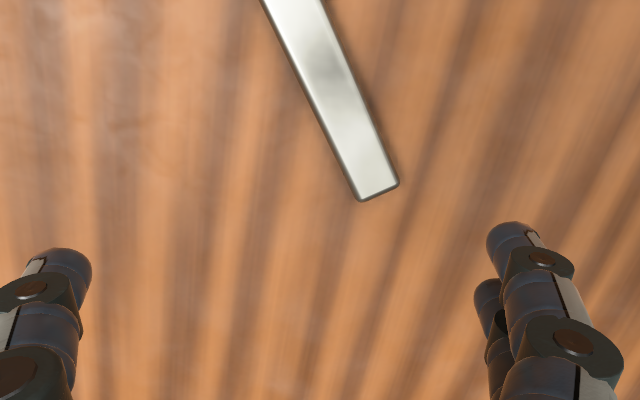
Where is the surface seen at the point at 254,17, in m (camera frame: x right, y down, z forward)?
(-0.040, -0.111, 0.242)

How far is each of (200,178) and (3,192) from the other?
139 mm

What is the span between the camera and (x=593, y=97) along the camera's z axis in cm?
27.1

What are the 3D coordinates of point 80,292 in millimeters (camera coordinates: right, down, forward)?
(-61, 24, 102)

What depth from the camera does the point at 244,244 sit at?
1.007ft

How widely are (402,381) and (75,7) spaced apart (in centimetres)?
38.7

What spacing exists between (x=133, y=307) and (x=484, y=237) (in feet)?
0.95

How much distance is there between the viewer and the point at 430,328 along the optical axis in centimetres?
34.9

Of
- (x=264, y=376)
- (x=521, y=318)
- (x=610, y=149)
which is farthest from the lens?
(x=264, y=376)

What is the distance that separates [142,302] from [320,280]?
0.15 metres

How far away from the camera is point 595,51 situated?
0.26m

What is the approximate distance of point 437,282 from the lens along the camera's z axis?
32.9 centimetres

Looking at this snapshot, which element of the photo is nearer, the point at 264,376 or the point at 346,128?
the point at 346,128

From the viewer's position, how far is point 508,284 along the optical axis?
91 mm

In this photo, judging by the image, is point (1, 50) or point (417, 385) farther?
point (417, 385)

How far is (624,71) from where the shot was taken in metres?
0.27

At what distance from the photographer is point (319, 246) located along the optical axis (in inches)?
12.22

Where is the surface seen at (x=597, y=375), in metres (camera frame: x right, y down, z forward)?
(0.043, 0.027, 0.062)

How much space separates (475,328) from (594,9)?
0.26m

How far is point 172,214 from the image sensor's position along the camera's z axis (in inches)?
11.57

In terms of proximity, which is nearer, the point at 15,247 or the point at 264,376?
the point at 15,247

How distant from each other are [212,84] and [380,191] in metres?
0.13

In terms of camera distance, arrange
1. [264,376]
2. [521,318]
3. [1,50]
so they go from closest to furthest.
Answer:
[521,318] → [1,50] → [264,376]
